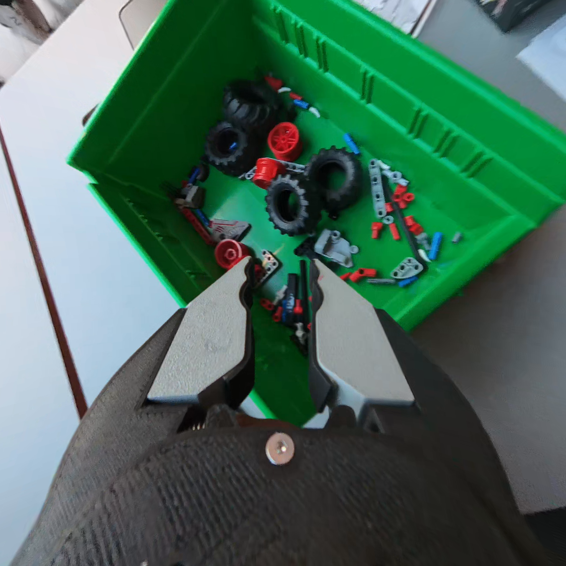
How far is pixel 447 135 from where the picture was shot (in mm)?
152

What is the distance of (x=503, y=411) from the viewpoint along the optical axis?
0.650 ft

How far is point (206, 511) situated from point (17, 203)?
548mm

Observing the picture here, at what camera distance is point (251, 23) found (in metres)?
0.215

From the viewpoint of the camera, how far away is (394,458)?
0.159 ft

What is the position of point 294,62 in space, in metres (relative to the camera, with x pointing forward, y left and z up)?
(0.213, -0.010, 0.198)

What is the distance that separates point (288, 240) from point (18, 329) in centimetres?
44.4

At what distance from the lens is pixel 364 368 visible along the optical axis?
2.79 inches

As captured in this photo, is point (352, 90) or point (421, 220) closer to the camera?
point (352, 90)

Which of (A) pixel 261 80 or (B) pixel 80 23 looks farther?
(B) pixel 80 23

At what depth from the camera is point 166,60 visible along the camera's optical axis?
0.197m

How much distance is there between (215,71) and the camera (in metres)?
0.225

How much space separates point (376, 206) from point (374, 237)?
2.8cm

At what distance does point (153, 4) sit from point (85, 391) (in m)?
0.522

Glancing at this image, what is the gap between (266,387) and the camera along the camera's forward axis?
163 millimetres

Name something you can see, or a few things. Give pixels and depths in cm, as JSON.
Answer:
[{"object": "green plastic bin", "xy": [171, 101], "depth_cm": 22.0}]

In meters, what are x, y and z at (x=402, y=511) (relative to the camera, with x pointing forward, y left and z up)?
(0.042, -0.021, -0.040)

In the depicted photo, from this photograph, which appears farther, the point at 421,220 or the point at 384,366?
the point at 421,220
